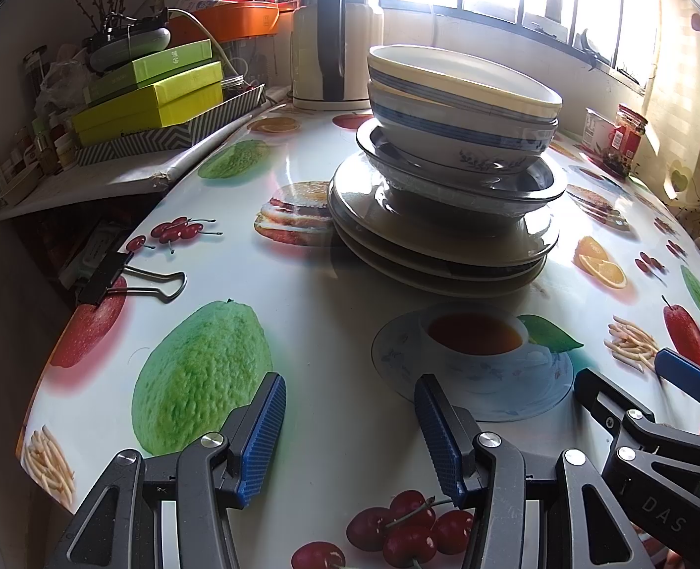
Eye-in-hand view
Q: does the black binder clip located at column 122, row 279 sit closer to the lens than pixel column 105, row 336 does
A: No.
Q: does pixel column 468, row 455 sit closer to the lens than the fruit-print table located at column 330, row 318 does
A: Yes.
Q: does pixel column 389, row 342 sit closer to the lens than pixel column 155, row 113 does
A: Yes.
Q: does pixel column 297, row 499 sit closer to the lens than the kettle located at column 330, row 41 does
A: Yes.
